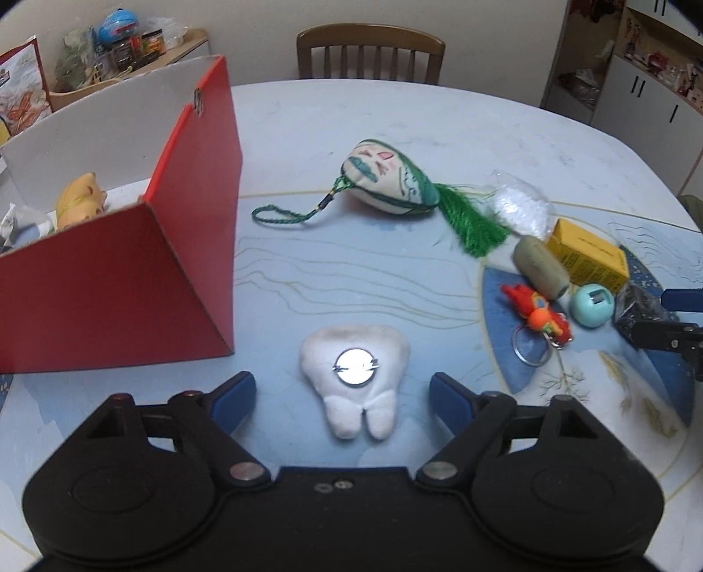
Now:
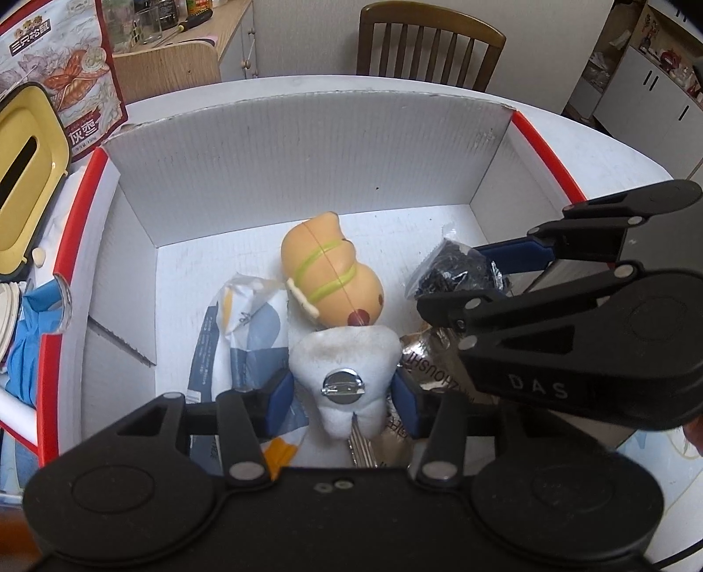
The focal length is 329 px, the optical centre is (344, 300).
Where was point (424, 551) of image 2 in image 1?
on the gripper
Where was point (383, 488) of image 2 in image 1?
on the gripper
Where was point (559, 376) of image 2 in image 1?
on the gripper
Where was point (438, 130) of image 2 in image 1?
[164, 98]
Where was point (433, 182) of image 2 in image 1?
hidden
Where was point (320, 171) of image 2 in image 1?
[102, 151]
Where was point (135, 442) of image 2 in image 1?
on the gripper
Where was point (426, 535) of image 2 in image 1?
on the gripper
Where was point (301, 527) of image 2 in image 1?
on the gripper
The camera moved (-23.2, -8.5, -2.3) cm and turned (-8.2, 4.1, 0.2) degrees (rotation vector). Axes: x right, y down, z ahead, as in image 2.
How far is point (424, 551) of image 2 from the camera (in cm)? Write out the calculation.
Same point in image 1: it moves with the camera, so can't triangulate
Estimated depth ≈ 4.0 cm
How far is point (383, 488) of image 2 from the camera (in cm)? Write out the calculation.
Same point in image 1: it moves with the camera, so can't triangulate
Estimated depth ≈ 5.6 cm
